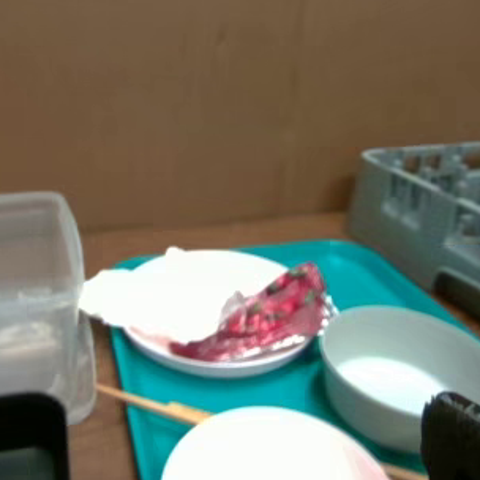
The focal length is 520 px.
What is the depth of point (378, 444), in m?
0.34
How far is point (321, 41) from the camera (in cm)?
61.1
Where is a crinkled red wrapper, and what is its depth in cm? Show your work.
Position in the image: (278, 316)
Edge pixels: (195, 359), (326, 290)
Size in the image = sqrt((326 - 195)^2 + (359 - 290)^2) = 148 px
Physical size: about 11.8 cm
Distance = focal length * physical size / size in the image = 520 * 11.8 / 148 = 41.5 cm
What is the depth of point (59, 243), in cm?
43.7
